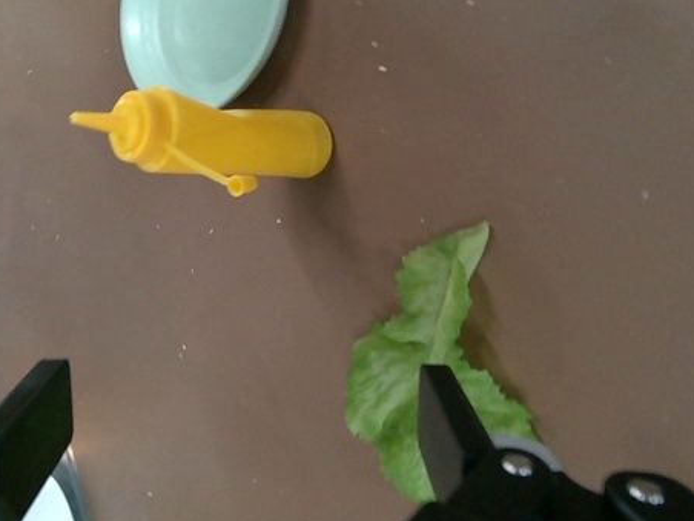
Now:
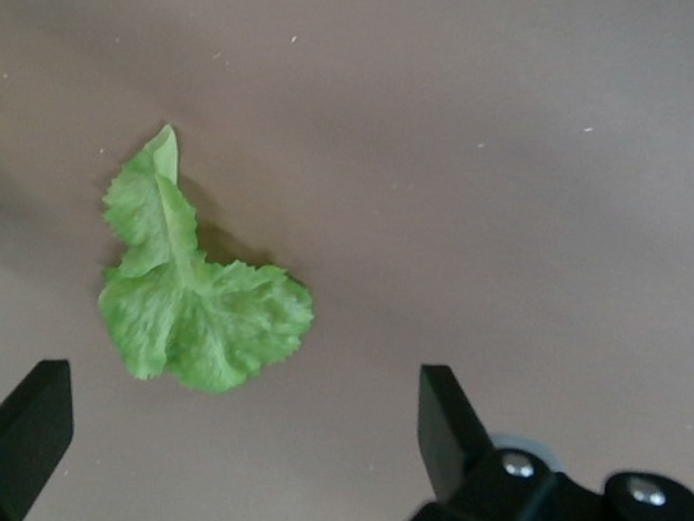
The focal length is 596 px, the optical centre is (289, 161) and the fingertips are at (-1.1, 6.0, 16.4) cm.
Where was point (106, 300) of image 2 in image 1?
[361, 345]
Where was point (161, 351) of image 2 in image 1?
[380, 419]
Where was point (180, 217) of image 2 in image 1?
[456, 305]
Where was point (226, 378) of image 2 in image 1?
[421, 487]
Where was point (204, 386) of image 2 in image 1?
[399, 481]
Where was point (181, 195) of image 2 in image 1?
[466, 286]
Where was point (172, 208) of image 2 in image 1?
[454, 294]
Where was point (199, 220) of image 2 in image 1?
[471, 315]
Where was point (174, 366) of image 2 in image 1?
[383, 446]
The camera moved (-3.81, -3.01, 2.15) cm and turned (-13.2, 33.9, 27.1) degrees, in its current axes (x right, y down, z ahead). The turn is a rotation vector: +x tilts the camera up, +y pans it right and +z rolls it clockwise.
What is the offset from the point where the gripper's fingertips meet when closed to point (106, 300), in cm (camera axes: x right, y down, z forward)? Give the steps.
Same point in image 1: (361, 345)
Lens distortion: small
Corrected for the turn = (361, 345) rotated by (13.2, -33.9, -27.1) degrees = (53, 244)
Shift in y = 244 - 300 = -56 px
Pixels from centre = 244 - 161 = 83 px
Depth = (focal length · move down - pixels from centre · move ahead) / shift = (596 · (-3.01) - 83 · 2.15) / (-56) = (-1793.96 - 178.45) / (-56) = -1972.41 / (-56) = 35.2 cm
Right of the camera = (x - centre x) · depth / focal length = (106 - 289) · 35.2 / 596 = -10.8 cm
Down from the camera = (y - centre y) · depth / focal length = (300 - 161) · 35.2 / 596 = 8.2 cm
Offset = (right, down, depth) - fingertips = (-10.8, 8.2, 35.2) - (-1.1, 6.0, 16.4) = (-9.7, 2.2, 18.8) cm
Between the fingers? no
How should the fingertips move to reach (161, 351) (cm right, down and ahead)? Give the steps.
Same point in image 1: (380, 419)
Lens distortion: small
Corrected for the turn = (380, 419) rotated by (13.2, -33.9, -27.1) degrees = (106, 292)
Shift in y = 292 - 351 = -59 px
Pixels from centre = 292 - 161 = 131 px
Depth = (focal length · move down - pixels from centre · move ahead) / shift = (596 · (-3.01) - 131 · 2.15) / (-59) = (-1793.96 - 281.65) / (-59) = -2075.61 / (-59) = 35.2 cm
Right of the camera = (x - centre x) · depth / focal length = (161 - 289) · 35.2 / 596 = -7.6 cm
Down from the camera = (y - centre y) · depth / focal length = (351 - 161) · 35.2 / 596 = 11.2 cm
Offset = (right, down, depth) - fingertips = (-7.6, 11.2, 35.2) - (-1.1, 6.0, 16.4) = (-6.5, 5.2, 18.8) cm
Between the fingers? no
